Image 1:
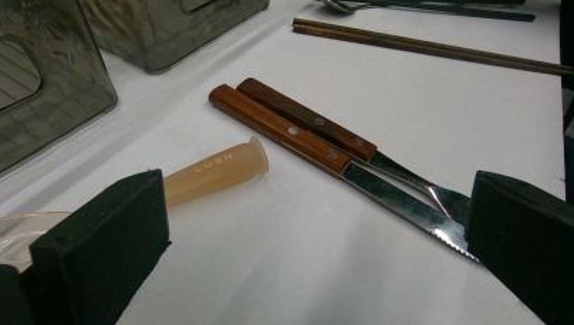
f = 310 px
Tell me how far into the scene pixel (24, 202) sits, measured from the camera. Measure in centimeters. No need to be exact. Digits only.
15
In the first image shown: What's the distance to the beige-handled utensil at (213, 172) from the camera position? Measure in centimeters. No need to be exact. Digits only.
15
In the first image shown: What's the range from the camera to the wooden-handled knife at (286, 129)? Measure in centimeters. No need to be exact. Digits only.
18
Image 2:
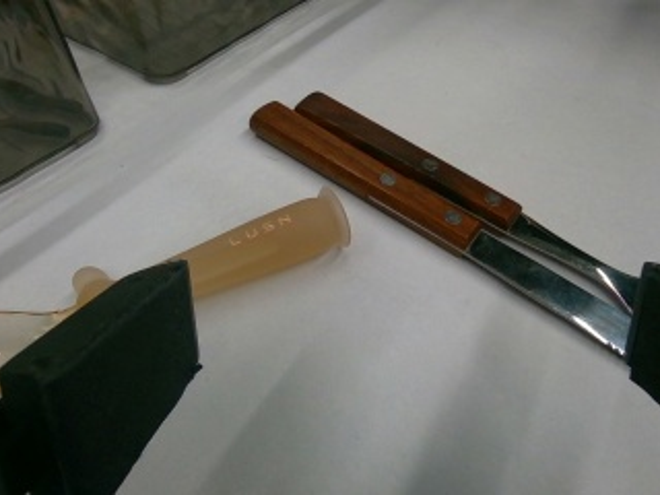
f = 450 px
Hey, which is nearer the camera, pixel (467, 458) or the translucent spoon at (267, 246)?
pixel (467, 458)
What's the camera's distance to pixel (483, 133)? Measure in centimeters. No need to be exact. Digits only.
20
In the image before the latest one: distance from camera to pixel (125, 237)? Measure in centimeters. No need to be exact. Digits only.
7
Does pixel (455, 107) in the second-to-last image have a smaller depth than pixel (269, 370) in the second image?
no
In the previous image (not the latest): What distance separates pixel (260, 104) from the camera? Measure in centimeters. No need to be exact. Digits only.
20
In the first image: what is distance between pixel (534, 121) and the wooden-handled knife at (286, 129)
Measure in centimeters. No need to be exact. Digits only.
19
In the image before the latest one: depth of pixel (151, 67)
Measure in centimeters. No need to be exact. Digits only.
22
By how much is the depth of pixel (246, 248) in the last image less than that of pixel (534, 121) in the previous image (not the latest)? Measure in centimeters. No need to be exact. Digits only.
8
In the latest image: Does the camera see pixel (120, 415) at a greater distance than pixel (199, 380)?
no
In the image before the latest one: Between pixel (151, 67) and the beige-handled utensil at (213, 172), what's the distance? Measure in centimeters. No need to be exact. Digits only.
11
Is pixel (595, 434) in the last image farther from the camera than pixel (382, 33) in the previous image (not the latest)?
no
